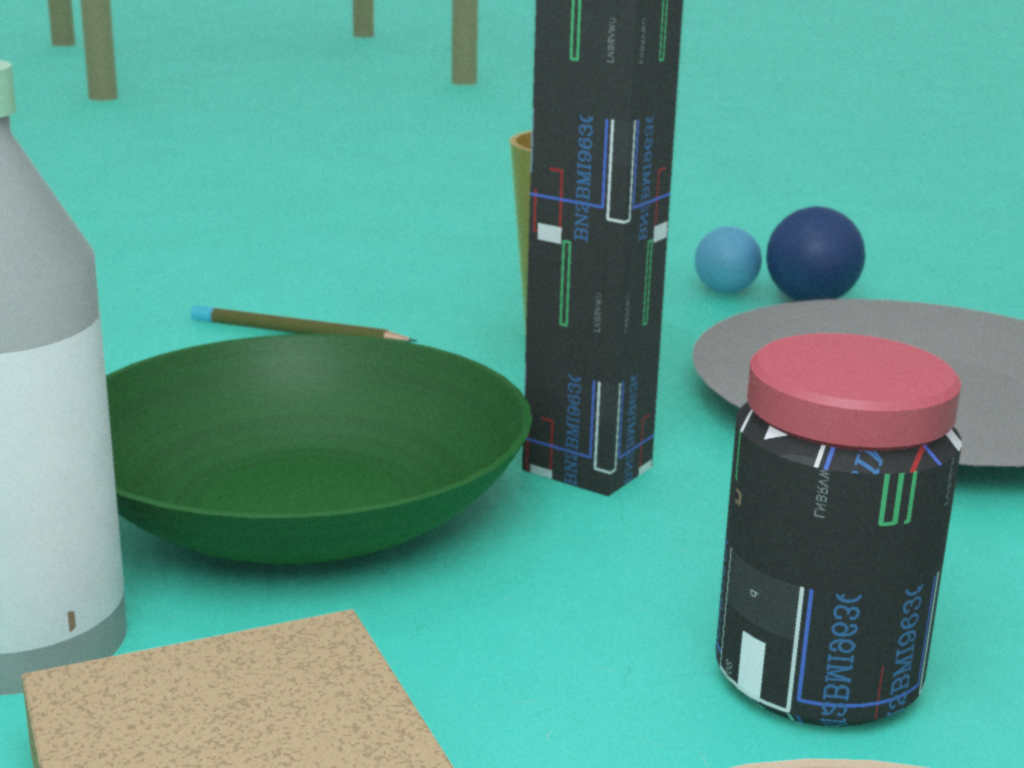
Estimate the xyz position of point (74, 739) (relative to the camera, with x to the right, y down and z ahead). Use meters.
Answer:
(-0.115, 0.093, 0.367)

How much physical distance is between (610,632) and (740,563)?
7.0 cm

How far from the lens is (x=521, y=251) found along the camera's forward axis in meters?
0.731

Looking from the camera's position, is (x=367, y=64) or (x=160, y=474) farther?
(x=367, y=64)

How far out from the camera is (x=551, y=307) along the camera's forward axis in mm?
561

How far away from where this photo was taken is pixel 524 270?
0.733 meters

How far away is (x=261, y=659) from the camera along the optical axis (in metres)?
0.405

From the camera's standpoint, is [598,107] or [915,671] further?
[598,107]

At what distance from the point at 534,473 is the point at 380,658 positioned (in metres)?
0.195

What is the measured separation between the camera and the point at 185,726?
1.226 ft

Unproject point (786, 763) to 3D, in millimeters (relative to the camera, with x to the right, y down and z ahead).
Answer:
(66, 92, 338)

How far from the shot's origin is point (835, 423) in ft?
1.279

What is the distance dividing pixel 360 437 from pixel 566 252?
0.413 ft

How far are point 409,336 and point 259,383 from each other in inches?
5.96

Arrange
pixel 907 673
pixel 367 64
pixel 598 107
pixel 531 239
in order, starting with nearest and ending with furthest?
pixel 907 673 < pixel 598 107 < pixel 531 239 < pixel 367 64

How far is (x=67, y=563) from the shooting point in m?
0.428

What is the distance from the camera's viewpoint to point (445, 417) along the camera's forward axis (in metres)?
0.592
